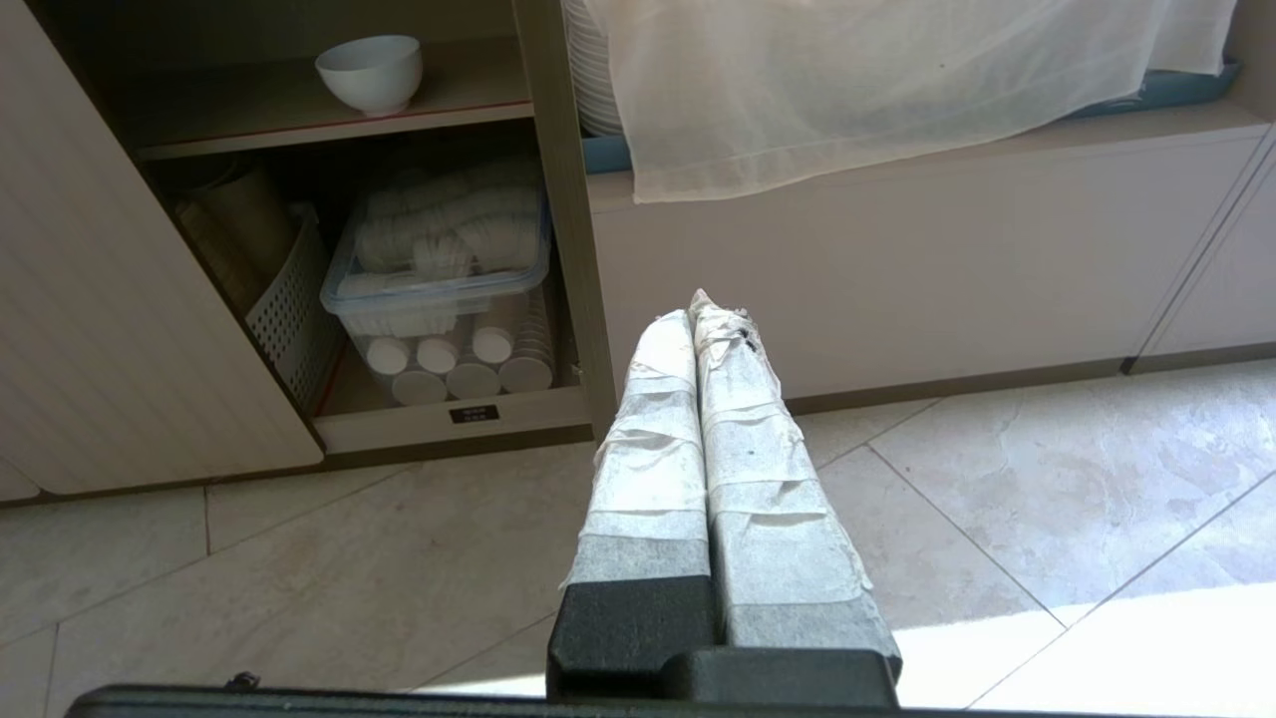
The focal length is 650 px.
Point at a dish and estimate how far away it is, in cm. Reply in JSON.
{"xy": [370, 73], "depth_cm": 68.6}
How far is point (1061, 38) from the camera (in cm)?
70.9
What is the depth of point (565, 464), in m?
0.992
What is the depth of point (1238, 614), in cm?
77.7
